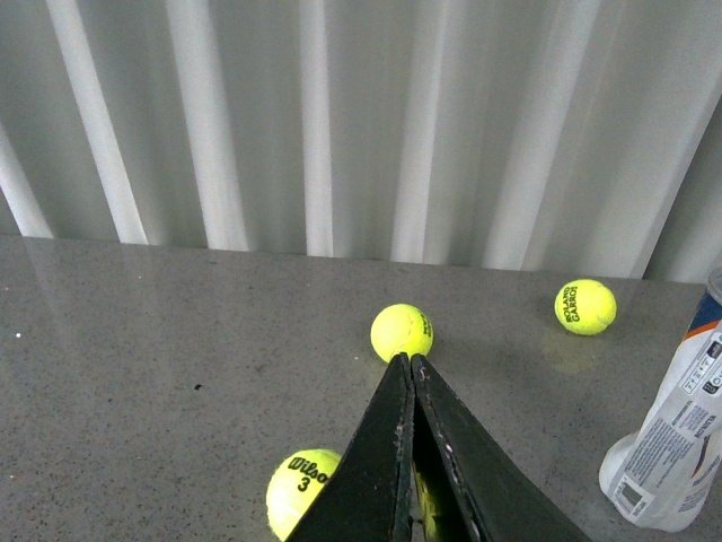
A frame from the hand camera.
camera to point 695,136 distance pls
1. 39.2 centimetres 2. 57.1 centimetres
2

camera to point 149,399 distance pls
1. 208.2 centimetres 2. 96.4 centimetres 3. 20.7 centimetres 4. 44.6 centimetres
4

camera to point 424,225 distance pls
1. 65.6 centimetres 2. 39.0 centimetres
1

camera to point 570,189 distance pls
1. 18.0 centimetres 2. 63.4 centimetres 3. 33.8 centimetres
2

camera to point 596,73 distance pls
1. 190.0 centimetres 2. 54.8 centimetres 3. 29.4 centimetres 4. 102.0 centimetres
2

